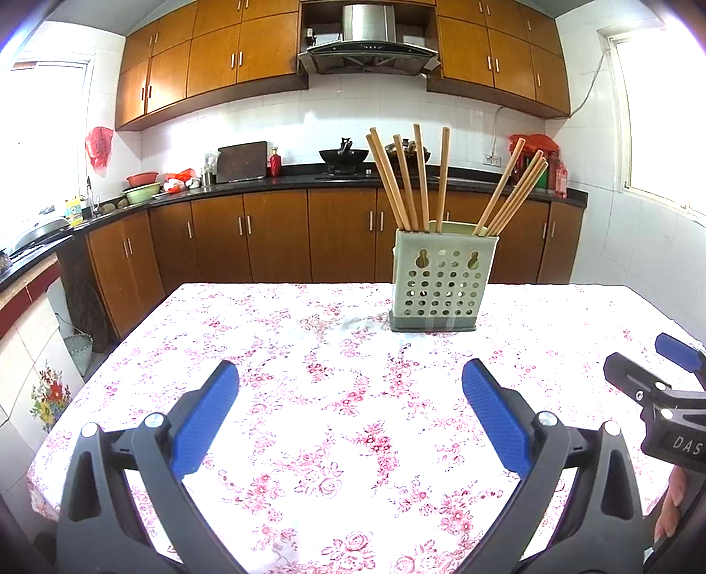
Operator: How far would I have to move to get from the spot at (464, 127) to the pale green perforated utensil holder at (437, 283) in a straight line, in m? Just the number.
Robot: 1.95
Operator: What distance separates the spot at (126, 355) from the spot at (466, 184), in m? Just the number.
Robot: 1.63
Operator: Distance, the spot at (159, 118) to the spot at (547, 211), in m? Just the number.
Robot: 2.98
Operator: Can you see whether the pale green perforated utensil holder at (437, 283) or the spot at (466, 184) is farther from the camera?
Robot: spot at (466, 184)
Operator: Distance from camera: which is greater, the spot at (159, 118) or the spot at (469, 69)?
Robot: spot at (159, 118)
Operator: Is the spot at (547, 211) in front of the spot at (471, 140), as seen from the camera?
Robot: Yes
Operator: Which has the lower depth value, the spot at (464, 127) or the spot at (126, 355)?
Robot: spot at (126, 355)
